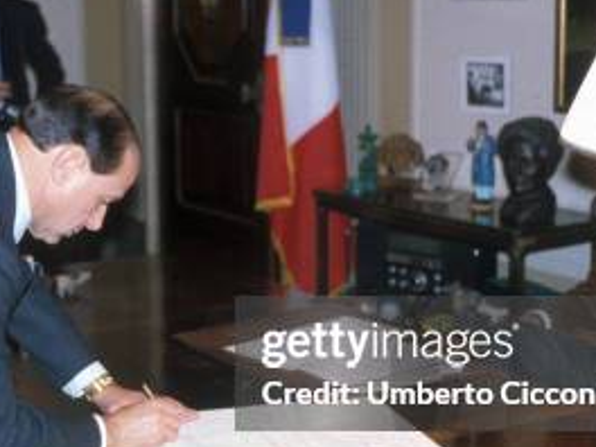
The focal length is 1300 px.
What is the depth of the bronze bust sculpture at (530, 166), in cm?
388.3
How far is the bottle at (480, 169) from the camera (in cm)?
414.8
